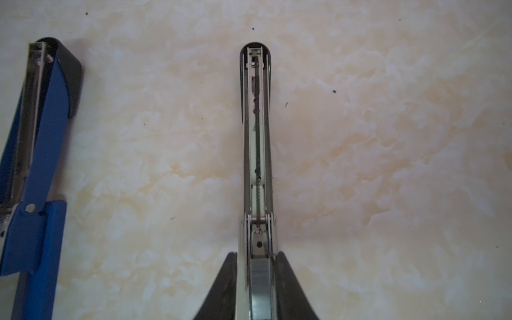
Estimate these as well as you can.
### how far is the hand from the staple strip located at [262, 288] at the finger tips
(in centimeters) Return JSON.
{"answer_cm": 3.4}

